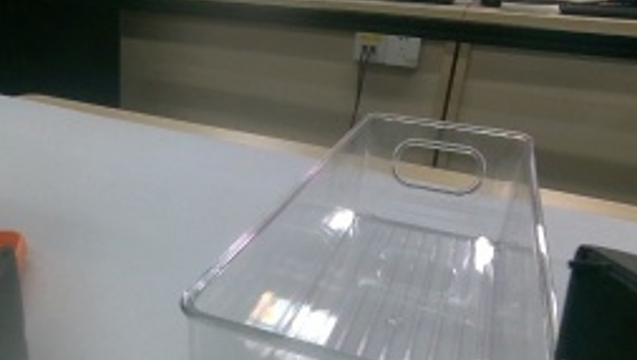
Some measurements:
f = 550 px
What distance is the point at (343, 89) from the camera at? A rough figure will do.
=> about 1592 mm
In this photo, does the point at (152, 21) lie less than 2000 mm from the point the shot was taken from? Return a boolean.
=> true
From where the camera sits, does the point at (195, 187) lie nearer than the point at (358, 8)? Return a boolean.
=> true
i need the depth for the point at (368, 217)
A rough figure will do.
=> about 391 mm
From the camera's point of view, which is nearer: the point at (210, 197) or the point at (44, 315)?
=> the point at (44, 315)
